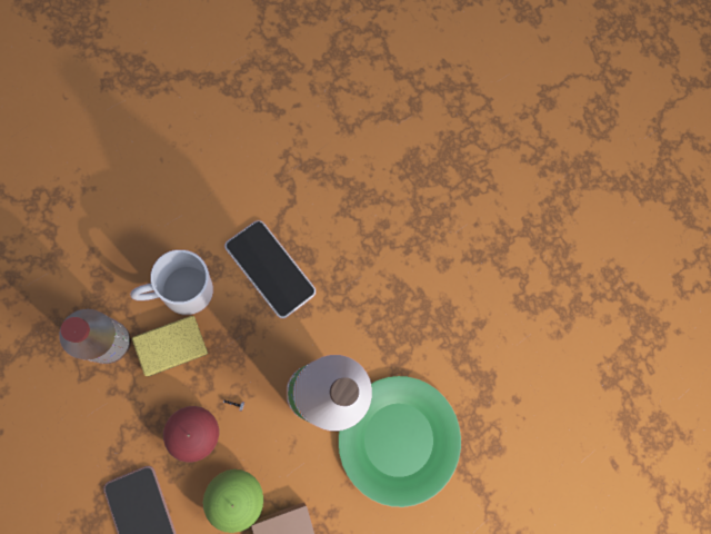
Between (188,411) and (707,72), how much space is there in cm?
115.5

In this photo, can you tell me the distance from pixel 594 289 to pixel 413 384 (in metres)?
0.37

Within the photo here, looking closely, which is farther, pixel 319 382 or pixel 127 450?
pixel 127 450

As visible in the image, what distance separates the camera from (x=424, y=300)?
99.4 centimetres

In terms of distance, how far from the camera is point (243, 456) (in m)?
0.90

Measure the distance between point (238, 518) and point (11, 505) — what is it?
1.048ft

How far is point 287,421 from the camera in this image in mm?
917

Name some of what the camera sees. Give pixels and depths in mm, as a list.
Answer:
- bottle (330, 393): 638 mm
- plate (402, 443): 936 mm
- sponge (169, 346): 886 mm

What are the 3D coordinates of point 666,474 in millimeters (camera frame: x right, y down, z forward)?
(520, 347, 1003)

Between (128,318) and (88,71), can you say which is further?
(88,71)

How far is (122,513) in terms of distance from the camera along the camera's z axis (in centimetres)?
84.5

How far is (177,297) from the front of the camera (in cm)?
92.3

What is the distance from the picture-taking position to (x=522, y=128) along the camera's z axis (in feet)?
3.58

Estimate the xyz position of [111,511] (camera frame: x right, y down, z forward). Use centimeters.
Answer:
(-34.3, 34.3, 84.4)

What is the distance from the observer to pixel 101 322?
0.77 meters

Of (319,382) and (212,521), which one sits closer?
(319,382)

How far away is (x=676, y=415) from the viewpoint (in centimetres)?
102.8

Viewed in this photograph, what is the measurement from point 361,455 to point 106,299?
455 millimetres
